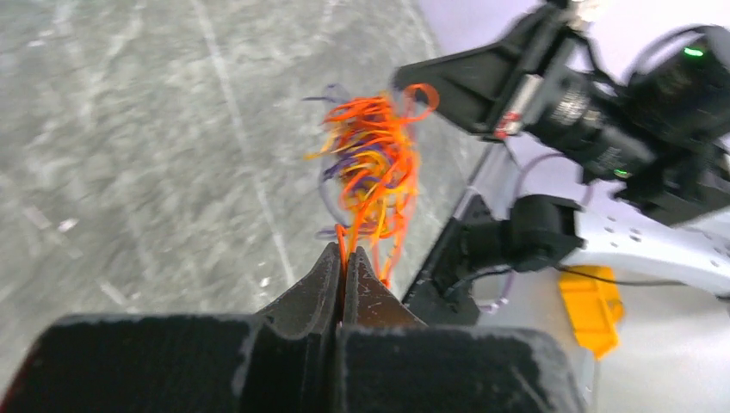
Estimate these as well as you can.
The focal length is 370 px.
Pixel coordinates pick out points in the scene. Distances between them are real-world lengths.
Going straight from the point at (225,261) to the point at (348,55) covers 0.299m.
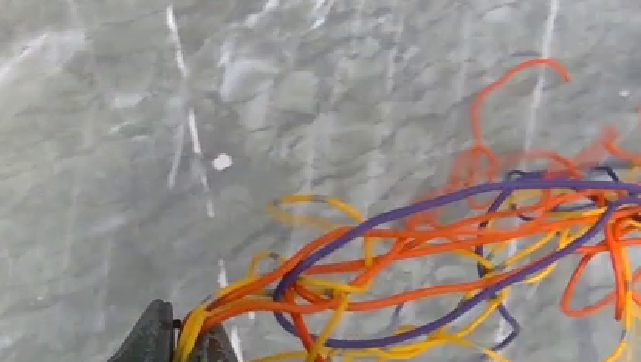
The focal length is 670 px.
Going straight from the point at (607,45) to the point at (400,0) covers 0.111m.
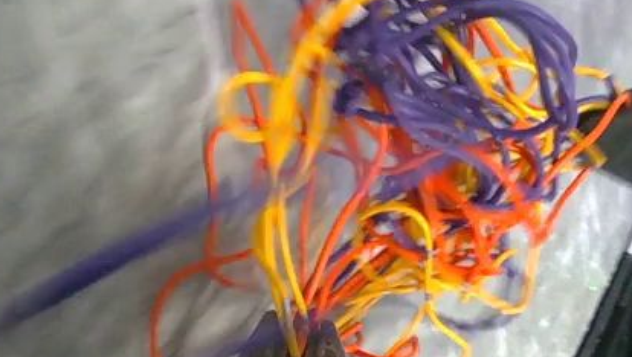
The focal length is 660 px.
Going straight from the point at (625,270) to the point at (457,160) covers 0.303m.
